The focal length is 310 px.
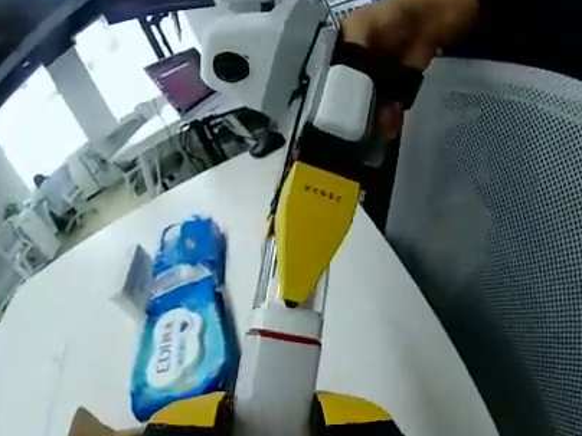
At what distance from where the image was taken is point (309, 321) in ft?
0.356

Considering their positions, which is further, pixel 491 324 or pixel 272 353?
pixel 491 324

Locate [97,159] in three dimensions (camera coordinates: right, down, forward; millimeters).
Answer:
(-3035, -1046, 4088)

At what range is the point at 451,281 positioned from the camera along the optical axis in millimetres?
273

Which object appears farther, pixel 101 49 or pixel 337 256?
pixel 101 49

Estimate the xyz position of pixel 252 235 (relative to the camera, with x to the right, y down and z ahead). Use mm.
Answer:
(-59, 27, 473)

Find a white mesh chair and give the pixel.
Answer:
(563, 278)

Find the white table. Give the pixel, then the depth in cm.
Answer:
(45,377), 36.4 cm

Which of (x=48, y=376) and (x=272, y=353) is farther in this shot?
(x=48, y=376)

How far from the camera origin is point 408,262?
34.2 cm

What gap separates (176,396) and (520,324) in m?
0.316

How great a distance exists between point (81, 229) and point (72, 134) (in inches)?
73.21

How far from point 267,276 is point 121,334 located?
397 millimetres

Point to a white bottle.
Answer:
[271,407]

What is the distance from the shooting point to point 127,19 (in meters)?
0.638

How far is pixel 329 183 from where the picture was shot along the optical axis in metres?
0.109

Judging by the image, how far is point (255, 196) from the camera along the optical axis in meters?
0.572

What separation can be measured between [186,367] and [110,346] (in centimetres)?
21.2

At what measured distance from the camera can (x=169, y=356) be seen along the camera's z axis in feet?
0.943

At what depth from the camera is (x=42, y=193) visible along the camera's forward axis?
11.146ft
